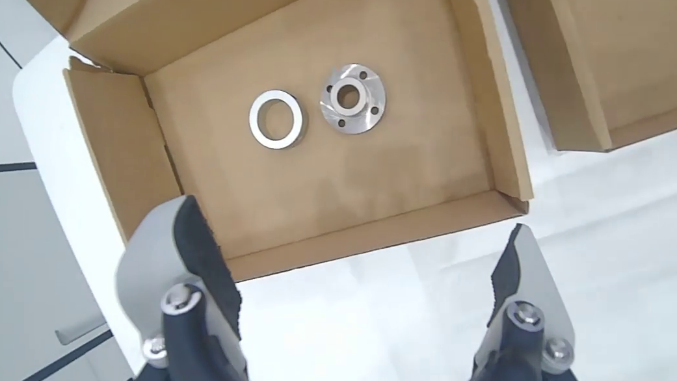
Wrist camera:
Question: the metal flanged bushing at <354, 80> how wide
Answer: 2.1 in

